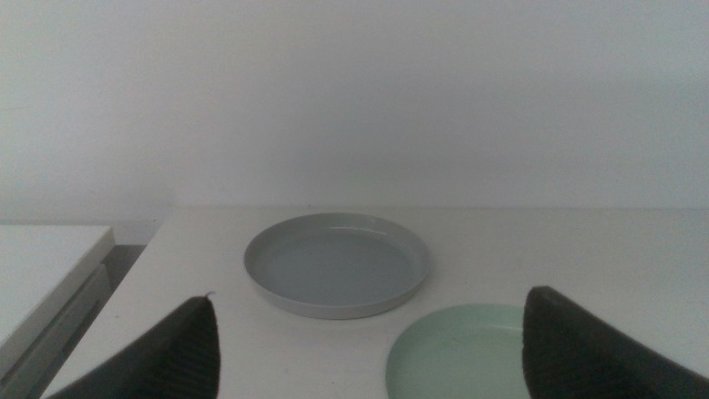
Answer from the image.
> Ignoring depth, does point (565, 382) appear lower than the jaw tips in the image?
yes
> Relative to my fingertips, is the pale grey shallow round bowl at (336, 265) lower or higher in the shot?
higher
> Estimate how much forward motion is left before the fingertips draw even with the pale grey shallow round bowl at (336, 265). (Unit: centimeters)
36.6 cm
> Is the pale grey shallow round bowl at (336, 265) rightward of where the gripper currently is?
no
